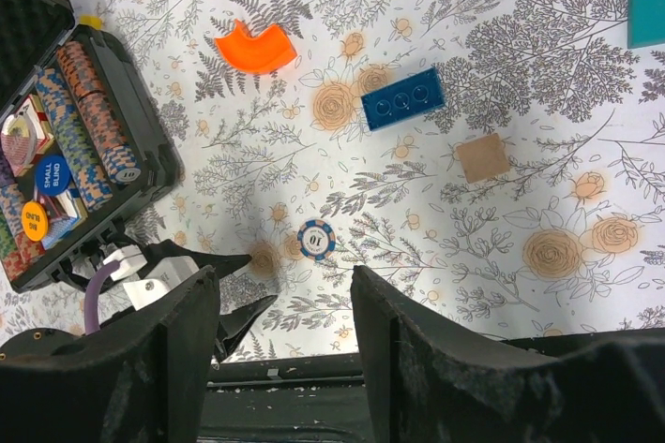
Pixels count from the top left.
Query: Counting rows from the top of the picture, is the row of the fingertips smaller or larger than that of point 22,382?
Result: The row number is smaller for the fingertips.
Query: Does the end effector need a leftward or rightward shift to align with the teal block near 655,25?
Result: To line up with the teal block near 655,25, the gripper must shift right.
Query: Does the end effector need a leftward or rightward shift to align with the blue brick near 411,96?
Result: To line up with the blue brick near 411,96, the gripper must shift right.
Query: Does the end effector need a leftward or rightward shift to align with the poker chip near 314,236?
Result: To line up with the poker chip near 314,236, the gripper must shift right.
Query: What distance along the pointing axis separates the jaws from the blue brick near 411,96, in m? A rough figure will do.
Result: The along-axis distance from the fingertips to the blue brick near 411,96 works out to 0.21 m.
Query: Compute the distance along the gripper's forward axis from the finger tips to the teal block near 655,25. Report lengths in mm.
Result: In the gripper's forward direction, the gap from the tips to the teal block near 655,25 measures 185 mm.
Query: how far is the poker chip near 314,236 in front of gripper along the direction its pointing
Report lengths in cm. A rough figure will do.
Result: Along the gripper's pointing direction, the poker chip near 314,236 lies ahead of the fingertips by 17 cm.
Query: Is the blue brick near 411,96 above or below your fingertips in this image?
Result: The blue brick near 411,96 appears above the fingertips in the image.
